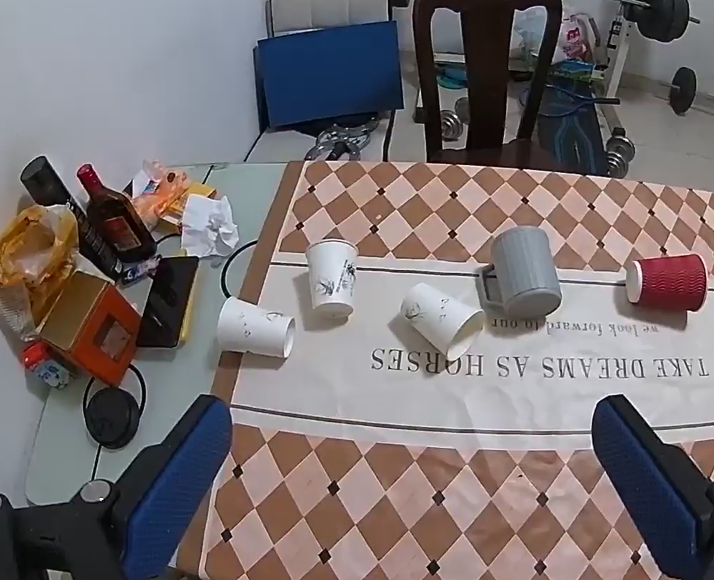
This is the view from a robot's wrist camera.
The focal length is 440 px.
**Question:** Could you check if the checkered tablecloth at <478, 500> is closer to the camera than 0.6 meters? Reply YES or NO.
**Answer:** YES

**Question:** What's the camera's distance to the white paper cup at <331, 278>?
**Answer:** around 0.580 meters

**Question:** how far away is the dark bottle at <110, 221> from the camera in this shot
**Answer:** around 0.636 meters

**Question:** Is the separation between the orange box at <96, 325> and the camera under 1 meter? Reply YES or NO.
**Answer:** YES

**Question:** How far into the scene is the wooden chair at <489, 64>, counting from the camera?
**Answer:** around 1.065 meters

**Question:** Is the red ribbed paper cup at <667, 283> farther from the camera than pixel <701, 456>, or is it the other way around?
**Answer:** the red ribbed paper cup at <667, 283>

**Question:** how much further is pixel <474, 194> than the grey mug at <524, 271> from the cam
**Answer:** around 0.184 meters

